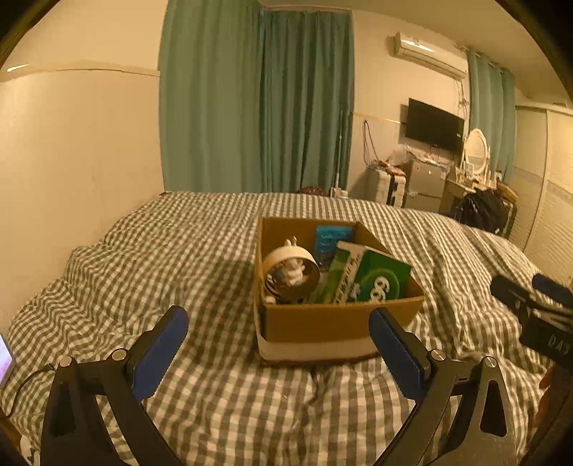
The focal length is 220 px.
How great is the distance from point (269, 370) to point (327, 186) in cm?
228.9

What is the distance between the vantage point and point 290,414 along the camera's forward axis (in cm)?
18.7

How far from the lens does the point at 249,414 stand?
17.8cm

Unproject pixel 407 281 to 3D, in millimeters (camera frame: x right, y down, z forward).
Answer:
(158, 44, 235)

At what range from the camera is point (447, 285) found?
0.329 meters

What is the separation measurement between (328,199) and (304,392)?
58.2 cm

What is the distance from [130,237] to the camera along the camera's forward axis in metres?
0.462

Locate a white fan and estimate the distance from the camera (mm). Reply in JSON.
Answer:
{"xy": [292, 271], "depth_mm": 323}

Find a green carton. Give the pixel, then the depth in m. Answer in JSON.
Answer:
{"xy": [380, 283], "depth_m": 0.221}

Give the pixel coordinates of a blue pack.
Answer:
(333, 240)

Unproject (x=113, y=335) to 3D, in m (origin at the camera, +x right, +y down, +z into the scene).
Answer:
(-0.270, 0.147, 0.264)

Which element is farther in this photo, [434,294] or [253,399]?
[434,294]

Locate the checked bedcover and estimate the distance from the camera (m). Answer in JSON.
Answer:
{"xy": [201, 258], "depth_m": 0.423}

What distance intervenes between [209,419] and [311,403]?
0.113 meters

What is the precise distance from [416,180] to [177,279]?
2016 millimetres

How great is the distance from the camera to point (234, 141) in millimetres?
1459

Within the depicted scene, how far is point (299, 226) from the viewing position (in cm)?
38.3

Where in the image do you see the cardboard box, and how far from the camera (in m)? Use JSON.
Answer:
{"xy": [322, 323], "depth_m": 0.196}

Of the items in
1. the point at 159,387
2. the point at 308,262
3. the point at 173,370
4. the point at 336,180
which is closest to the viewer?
the point at 159,387

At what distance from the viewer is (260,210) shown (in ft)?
2.011

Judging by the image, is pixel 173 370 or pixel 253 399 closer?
pixel 253 399

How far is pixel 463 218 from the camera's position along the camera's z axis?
1.070 meters
